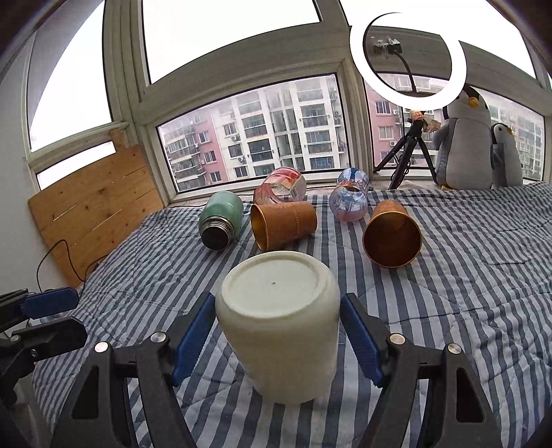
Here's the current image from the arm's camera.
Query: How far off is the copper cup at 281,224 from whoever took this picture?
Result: Along the camera's viewing axis, the copper cup at 281,224 is 29.1 cm out.
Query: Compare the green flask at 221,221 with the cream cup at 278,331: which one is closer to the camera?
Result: In this photo, of the green flask at 221,221 and the cream cup at 278,331, the one closer to the camera is the cream cup.
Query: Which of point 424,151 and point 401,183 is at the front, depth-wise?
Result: Checking point 424,151 against point 401,183, the one with less depth is point 424,151.
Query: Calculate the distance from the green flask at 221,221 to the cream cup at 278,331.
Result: From the green flask at 221,221 to the cream cup at 278,331 it is 27.3 cm.
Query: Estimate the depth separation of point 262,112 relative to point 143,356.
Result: Depth-wise, point 262,112 exceeds point 143,356 by 48.5 cm.
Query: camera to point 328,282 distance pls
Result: The distance between the lens and point 328,282 is 10.5 cm.
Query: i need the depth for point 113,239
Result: Looking through the camera, point 113,239 is about 50.8 cm away.
